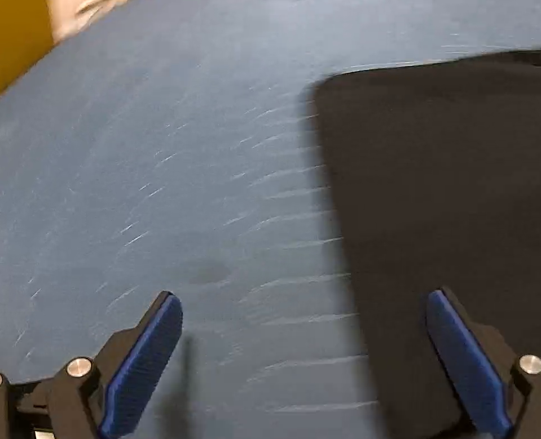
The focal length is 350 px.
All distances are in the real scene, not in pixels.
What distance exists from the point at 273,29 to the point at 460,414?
0.405 m

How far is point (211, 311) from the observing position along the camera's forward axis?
0.485ft

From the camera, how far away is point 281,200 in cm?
18.2

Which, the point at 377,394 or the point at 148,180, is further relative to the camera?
the point at 148,180

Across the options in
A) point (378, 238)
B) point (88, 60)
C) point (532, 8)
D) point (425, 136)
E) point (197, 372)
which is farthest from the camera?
point (88, 60)

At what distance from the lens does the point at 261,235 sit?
0.170 meters

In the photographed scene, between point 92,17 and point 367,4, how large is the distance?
141.0cm

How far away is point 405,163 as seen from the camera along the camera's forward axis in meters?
0.178

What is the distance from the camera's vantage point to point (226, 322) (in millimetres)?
143

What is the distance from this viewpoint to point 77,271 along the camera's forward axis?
0.181 meters

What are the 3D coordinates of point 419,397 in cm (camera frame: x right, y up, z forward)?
(5.0, -6.3, 10.1)

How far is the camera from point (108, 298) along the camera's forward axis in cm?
16.4

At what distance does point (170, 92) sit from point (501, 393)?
12.78 inches

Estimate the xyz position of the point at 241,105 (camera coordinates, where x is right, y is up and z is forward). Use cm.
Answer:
(-2.3, 8.7, 25.5)

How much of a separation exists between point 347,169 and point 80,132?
0.264 m

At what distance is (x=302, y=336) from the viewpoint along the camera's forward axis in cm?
13.1

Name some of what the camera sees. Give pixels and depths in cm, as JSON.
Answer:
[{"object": "pants", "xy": [504, 182], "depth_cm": 15.1}]

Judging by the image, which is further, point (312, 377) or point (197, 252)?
point (197, 252)
